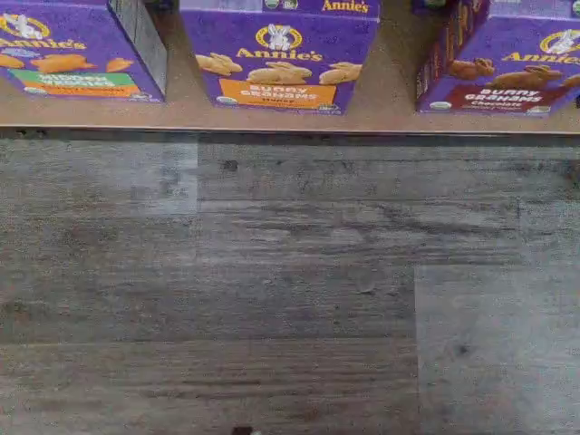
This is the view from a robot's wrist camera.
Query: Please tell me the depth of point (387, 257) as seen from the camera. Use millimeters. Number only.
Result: 624
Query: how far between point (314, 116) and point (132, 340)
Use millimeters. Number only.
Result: 313
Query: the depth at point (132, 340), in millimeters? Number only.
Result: 603
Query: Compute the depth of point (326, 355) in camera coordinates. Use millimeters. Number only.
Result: 608
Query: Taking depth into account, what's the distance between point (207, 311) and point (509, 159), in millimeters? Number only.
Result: 392
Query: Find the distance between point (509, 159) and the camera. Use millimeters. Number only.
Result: 645
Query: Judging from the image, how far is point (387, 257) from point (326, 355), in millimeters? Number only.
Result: 130
